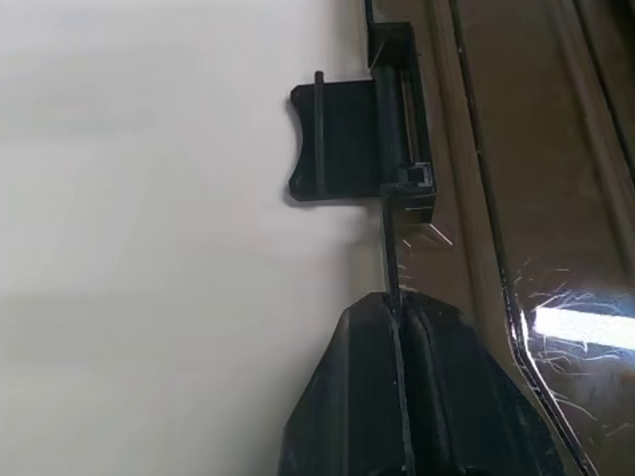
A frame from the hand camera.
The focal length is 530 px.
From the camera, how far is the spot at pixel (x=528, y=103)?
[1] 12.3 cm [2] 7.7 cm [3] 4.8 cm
1
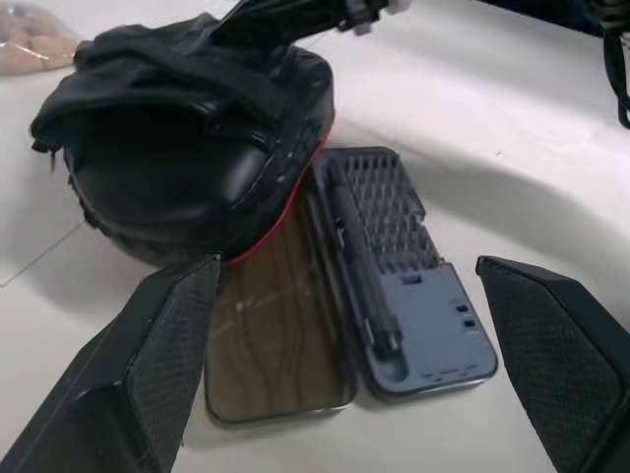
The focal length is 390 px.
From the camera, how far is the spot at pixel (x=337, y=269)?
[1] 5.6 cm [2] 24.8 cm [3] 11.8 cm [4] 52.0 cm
2
